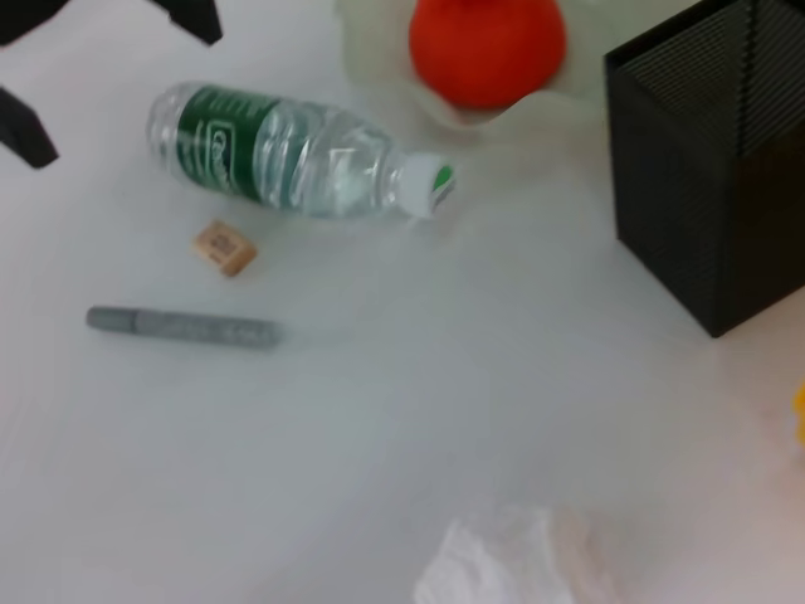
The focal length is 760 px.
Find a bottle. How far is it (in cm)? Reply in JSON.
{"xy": [283, 150], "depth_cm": 38.5}
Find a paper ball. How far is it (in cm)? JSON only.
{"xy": [503, 560], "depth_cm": 30.0}
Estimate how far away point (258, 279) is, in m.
0.41
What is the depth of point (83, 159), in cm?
51.0
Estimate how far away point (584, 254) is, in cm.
36.8
